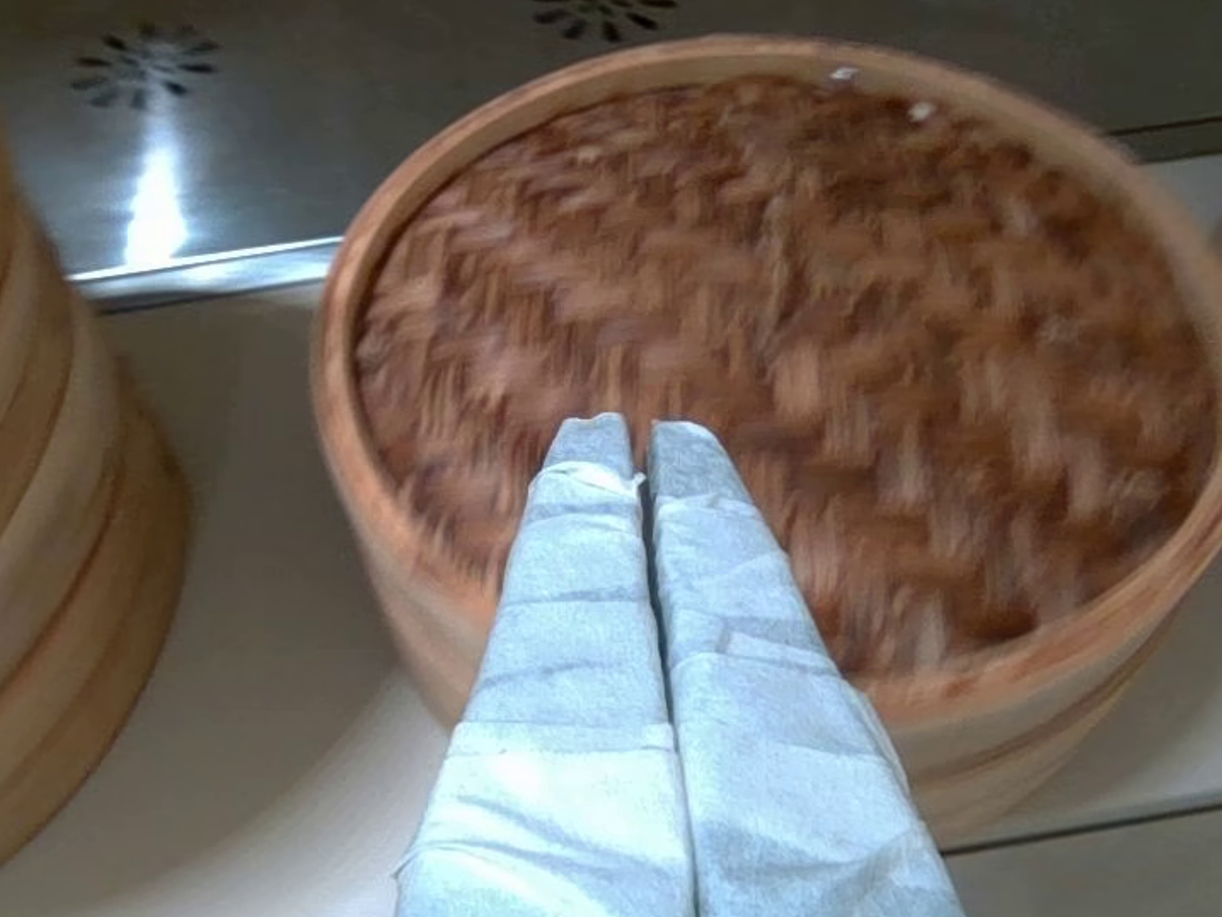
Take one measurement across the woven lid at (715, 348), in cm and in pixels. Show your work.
Real span: about 24.5 cm
Edges: (375, 271), (1211, 462)
Apparent span = sqrt((1211 - 375)^2 + (462 - 271)^2) = 858 px
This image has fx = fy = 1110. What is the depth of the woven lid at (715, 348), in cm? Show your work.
Depth = focal length * real span / apparent span = 1110 * 24.5 / 858 = 31.7 cm
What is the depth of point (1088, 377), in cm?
31.1
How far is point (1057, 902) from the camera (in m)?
0.369
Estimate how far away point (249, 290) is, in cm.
49.3
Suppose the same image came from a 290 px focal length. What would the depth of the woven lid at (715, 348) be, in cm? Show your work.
Depth = focal length * real span / apparent span = 290 * 24.5 / 858 = 8.3 cm
